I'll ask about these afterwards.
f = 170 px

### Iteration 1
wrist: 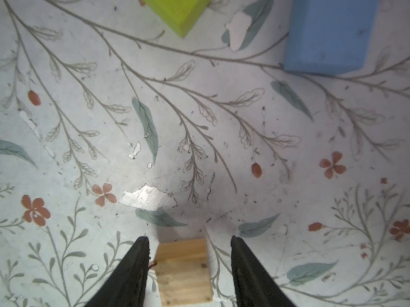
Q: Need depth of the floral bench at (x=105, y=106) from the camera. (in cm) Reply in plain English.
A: Looks like 8.9cm.

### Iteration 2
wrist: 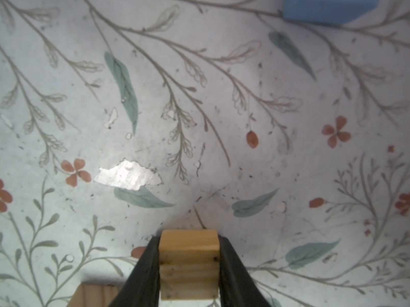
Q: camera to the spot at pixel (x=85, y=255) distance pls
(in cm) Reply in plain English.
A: It's roughly 9.4cm from the lens.
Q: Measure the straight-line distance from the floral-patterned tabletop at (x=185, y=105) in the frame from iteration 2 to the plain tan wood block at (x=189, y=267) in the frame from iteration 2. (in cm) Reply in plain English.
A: 7.3cm or so.
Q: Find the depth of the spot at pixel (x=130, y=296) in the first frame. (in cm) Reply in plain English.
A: About 7.0cm from the camera.

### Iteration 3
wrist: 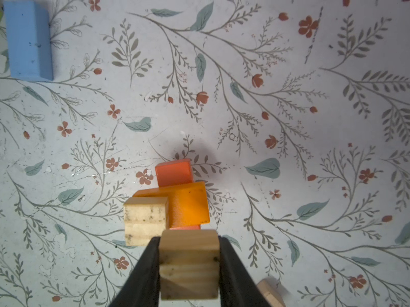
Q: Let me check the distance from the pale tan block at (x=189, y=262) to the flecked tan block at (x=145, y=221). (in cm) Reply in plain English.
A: Straight line: 4.6cm.
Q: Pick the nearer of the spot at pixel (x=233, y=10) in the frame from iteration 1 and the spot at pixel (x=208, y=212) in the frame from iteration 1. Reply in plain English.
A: The spot at pixel (x=233, y=10) in the frame from iteration 1 is nearer.
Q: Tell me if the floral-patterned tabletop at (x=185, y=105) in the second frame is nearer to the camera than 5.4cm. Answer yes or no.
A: No.

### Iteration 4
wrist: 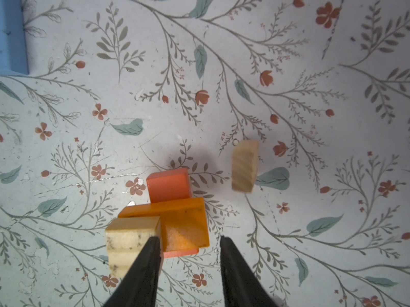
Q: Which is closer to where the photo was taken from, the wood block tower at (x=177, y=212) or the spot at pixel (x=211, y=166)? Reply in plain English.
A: The wood block tower at (x=177, y=212), it seems.
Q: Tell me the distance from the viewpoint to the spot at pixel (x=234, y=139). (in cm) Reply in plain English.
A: Roughly 14.9cm.
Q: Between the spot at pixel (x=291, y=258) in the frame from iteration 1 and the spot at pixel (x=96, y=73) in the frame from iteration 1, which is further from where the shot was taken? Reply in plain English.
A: The spot at pixel (x=291, y=258) in the frame from iteration 1 is farther.
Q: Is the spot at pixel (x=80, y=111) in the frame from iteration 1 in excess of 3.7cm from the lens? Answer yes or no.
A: Yes.
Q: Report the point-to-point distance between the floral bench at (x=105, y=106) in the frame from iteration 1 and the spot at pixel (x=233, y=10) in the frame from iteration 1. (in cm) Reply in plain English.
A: I'd say 8.0cm.
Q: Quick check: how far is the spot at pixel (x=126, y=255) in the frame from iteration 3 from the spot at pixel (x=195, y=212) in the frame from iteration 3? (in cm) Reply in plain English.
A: About 11.4cm.
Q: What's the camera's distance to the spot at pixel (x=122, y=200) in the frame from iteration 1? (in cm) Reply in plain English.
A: Its depth is about 10.0cm.
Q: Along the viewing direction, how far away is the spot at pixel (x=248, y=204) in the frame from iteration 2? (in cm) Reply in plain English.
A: The depth is 9.6cm.
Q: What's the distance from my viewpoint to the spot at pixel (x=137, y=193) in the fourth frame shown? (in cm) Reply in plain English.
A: Depth: 15.3cm.
